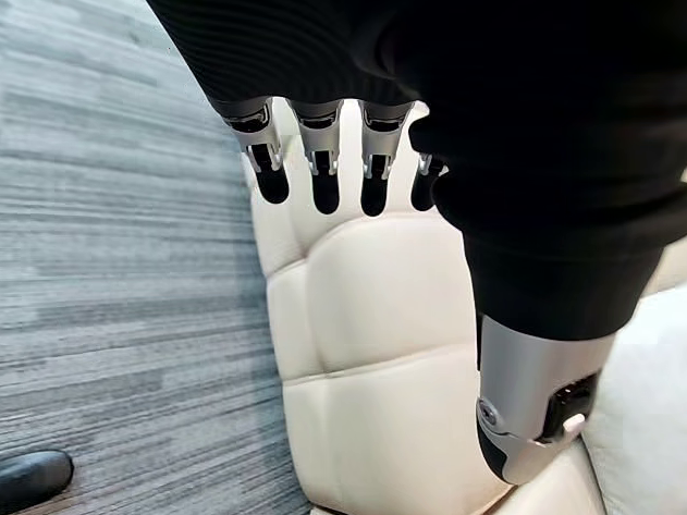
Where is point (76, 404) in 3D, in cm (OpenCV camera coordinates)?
(-40.2, 22.3, 51.0)

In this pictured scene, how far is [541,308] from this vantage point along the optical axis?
0.05 m

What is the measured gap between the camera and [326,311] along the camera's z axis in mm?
482

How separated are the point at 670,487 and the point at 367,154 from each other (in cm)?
65.4

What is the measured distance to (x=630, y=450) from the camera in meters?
0.47

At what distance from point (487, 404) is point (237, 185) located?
800 millimetres

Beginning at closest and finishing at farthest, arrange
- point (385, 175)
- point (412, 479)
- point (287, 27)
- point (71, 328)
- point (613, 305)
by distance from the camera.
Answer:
1. point (613, 305)
2. point (287, 27)
3. point (385, 175)
4. point (412, 479)
5. point (71, 328)

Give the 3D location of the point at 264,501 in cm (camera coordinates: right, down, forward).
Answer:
(-14.2, 43.8, 58.9)

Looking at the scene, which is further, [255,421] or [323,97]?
[255,421]

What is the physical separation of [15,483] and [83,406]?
0.12 metres

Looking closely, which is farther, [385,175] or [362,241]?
[362,241]

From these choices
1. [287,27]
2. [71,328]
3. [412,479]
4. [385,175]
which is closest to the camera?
[287,27]

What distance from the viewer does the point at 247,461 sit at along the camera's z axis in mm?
598

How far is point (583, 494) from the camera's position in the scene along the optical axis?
469mm

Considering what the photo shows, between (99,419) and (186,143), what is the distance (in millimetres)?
564

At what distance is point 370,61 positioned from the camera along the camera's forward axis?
6.5 cm

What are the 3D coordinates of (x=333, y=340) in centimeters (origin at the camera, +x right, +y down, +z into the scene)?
(-1.3, 11.5, 46.6)

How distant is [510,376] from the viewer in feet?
0.20

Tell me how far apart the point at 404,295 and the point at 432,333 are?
0.194ft

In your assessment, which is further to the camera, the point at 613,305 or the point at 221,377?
the point at 221,377

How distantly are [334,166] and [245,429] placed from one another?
0.60 metres

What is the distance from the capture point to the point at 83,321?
0.55 meters

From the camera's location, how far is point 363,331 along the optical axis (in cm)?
42.5
